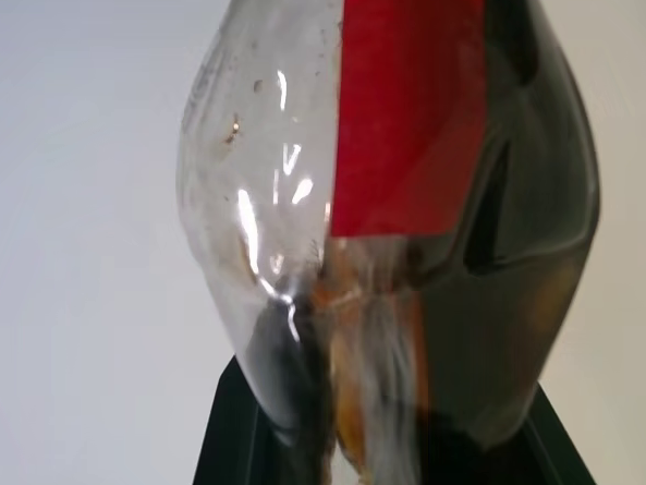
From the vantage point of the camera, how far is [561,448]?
67mm

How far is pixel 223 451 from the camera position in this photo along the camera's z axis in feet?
0.200

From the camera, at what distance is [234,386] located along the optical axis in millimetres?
69

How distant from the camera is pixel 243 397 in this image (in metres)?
0.068

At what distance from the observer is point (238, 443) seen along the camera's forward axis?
0.204ft

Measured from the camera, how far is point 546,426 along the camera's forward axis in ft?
0.233

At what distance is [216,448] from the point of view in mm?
61

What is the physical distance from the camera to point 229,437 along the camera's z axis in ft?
0.206
